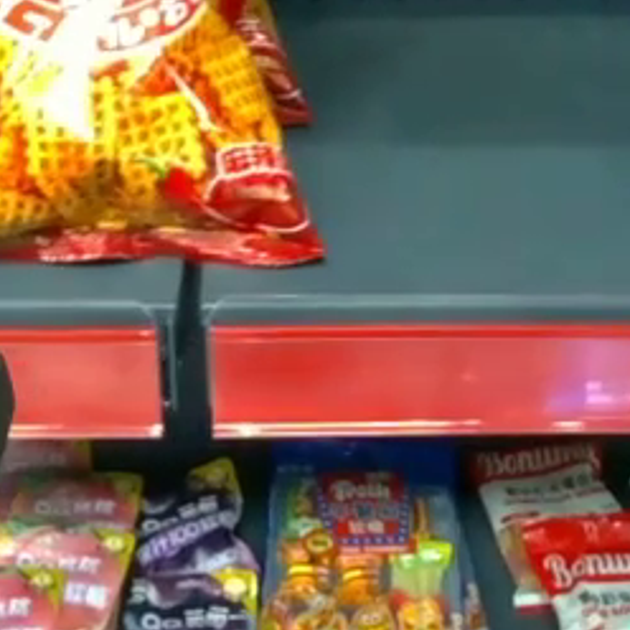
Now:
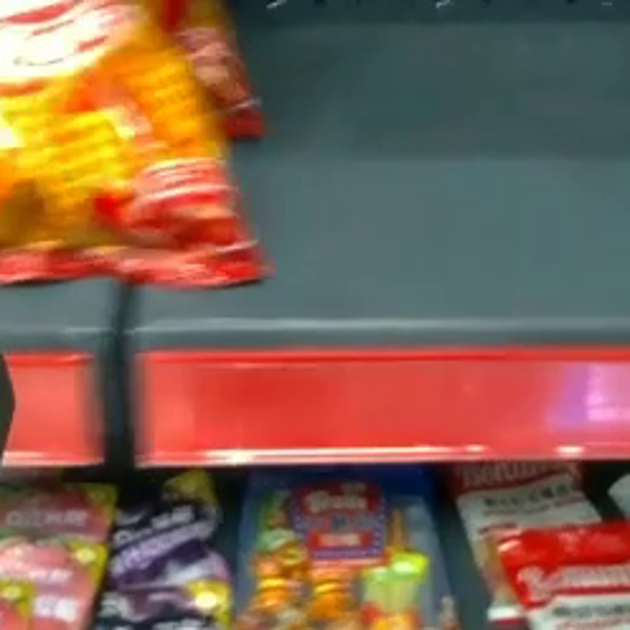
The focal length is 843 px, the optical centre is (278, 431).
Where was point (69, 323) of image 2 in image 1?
[137, 300]
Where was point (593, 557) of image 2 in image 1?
[614, 545]
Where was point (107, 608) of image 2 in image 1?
[137, 595]
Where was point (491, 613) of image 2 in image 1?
[516, 599]
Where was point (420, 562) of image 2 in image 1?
[445, 550]
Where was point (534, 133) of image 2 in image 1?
[574, 122]
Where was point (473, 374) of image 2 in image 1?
[529, 349]
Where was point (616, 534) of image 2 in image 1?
out of view
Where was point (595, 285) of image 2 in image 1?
out of view
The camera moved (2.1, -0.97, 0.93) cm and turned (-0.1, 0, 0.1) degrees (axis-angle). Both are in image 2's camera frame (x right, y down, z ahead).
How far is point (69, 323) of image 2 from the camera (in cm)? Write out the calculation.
Match in image 1: (137, 300)
Lens distortion: small
With the camera's turn undone = (137, 300) rotated by (0.1, 0, -0.1) degrees = (137, 299)
Disparity in x = 137 - 69 = 68 px
Pixels from centre = 137 - 278 = -141 px
Depth = (focal length * move right - pixels from centre * move ahead) / disparity = (843 * 2.1 - (-141) * 0.93) / 68 = (1770.3 - (-131.13)) / 68 = 1901.43 / 68 = 28.0 cm
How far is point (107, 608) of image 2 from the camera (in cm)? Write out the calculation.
Match in image 1: (137, 595)
Lens distortion: small
With the camera's turn undone = (137, 595) rotated by (0.1, 0, -0.1) degrees = (137, 594)
Disparity in x = 137 - 107 = 30 px
Pixels from centre = 137 - 278 = -141 px
Depth = (focal length * move right - pixels from centre * move ahead) / disparity = (843 * 2.1 - (-141) * 0.93) / 30 = (1770.3 - (-131.13)) / 30 = 1901.43 / 30 = 63.4 cm
